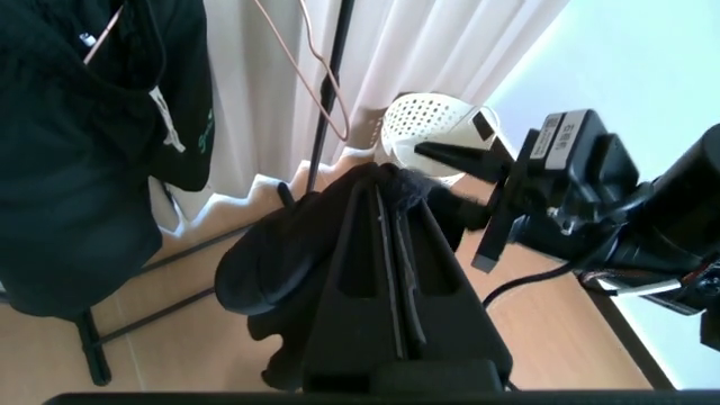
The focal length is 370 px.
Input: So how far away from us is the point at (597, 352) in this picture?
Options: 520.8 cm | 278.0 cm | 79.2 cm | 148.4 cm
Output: 148.4 cm
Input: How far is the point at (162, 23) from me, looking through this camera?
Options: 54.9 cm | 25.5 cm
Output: 54.9 cm
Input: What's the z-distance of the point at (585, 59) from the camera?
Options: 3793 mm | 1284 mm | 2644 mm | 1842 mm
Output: 1284 mm
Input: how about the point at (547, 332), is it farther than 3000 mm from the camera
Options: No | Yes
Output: No
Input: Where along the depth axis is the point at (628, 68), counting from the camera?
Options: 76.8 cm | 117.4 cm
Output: 117.4 cm
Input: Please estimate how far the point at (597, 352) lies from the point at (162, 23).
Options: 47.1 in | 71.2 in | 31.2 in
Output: 71.2 in
